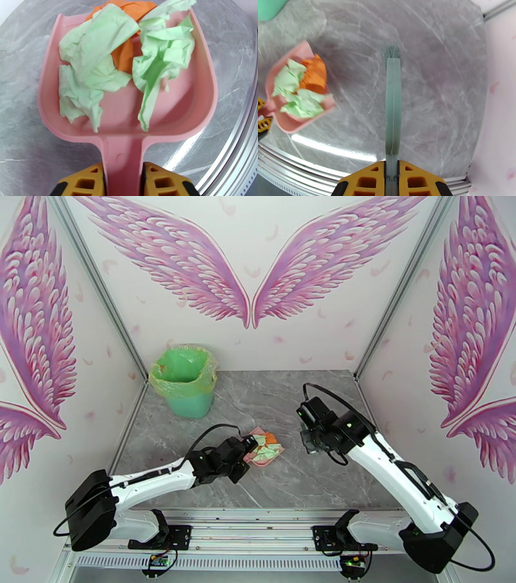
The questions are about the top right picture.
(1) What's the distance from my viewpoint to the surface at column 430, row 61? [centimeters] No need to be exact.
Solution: 34cm
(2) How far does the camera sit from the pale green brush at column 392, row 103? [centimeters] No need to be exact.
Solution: 8cm
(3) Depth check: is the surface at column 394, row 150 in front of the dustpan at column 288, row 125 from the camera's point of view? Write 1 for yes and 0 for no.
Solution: 1
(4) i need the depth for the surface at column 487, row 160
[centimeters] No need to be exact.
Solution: 35cm
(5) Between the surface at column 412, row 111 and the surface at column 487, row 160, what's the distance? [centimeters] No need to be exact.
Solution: 36cm
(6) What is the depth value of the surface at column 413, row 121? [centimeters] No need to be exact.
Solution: 33cm
